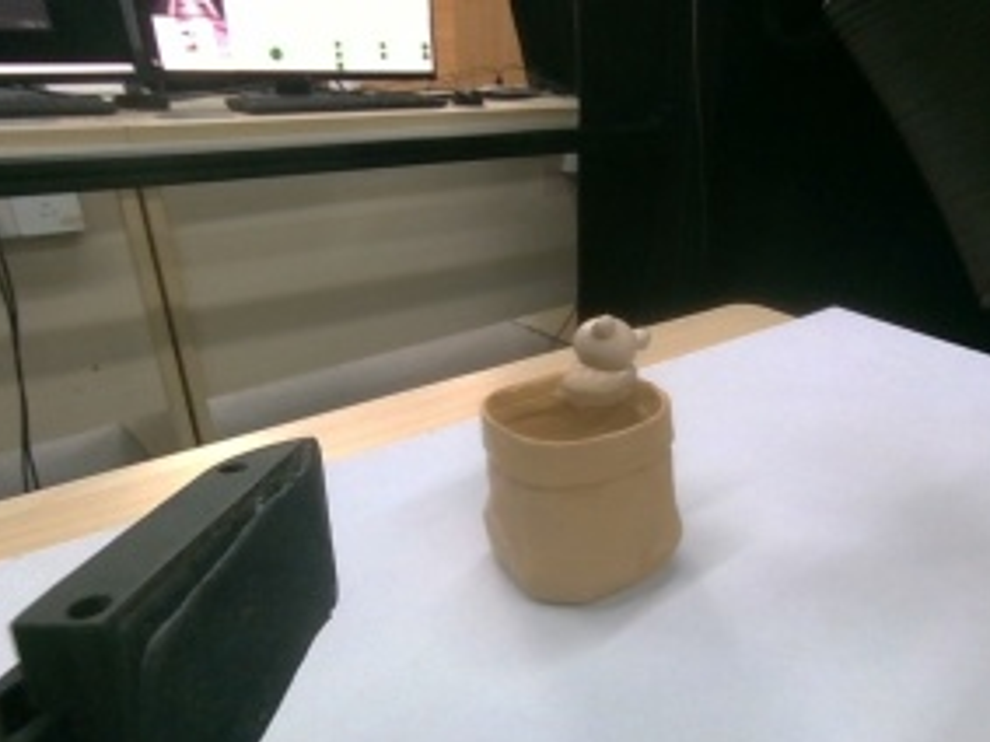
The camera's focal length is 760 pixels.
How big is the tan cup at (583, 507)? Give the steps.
Real size ≈ 8.1 cm
Edges: (579, 410), (587, 599)
Apparent size = √((587 − 579)² + (599 − 410)²) = 189 px
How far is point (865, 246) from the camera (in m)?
1.21
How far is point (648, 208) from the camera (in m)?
1.47
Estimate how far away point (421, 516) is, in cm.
36.5
